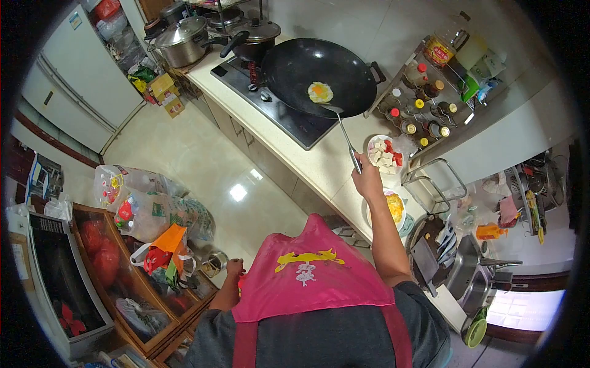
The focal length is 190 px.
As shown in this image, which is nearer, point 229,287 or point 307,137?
point 229,287

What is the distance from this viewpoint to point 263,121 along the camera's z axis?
76.4 cm

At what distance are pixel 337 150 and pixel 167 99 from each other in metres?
1.689

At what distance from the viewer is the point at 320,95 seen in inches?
28.93

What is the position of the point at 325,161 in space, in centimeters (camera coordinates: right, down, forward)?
(12.1, -10.4, 74.8)

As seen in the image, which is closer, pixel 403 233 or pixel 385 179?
pixel 403 233

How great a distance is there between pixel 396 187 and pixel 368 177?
16.35 inches

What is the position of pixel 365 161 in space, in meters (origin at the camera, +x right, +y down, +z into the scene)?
(0.184, -0.068, 0.468)

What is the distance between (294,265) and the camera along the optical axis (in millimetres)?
363

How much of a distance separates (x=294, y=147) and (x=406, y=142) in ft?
1.642

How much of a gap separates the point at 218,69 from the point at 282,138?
23.30 inches

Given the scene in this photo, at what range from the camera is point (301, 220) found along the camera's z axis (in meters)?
1.475

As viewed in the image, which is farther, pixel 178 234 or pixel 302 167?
pixel 178 234

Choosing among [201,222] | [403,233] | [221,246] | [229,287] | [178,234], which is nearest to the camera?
[229,287]

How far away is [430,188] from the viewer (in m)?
0.786

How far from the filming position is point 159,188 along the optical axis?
1.130 metres

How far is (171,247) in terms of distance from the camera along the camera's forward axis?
76.7 cm

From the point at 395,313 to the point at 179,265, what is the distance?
0.950m

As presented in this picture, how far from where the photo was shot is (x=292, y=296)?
0.816 feet

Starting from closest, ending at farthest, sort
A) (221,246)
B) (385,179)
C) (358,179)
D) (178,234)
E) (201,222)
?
1. (358,179)
2. (385,179)
3. (178,234)
4. (201,222)
5. (221,246)

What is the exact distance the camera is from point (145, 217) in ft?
2.404

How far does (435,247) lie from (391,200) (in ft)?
1.138

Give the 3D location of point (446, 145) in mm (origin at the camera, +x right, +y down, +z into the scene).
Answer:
(660, -185, 611)
